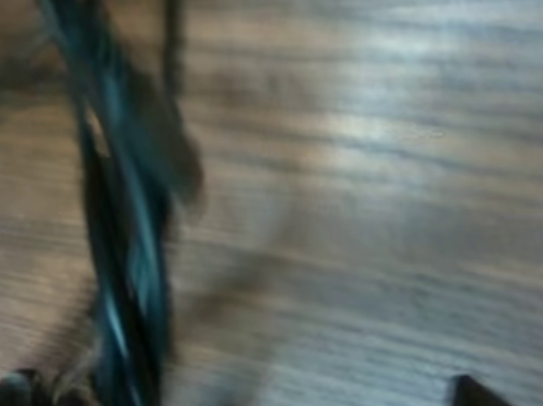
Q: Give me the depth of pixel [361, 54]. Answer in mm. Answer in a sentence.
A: The camera is separated from pixel [361, 54] by 163 mm.
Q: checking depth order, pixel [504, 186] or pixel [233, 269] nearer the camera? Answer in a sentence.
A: Between pixel [504, 186] and pixel [233, 269], the one more in the foreground is pixel [504, 186].
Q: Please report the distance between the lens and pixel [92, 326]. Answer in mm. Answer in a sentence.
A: The photo places pixel [92, 326] at a depth of 205 mm.
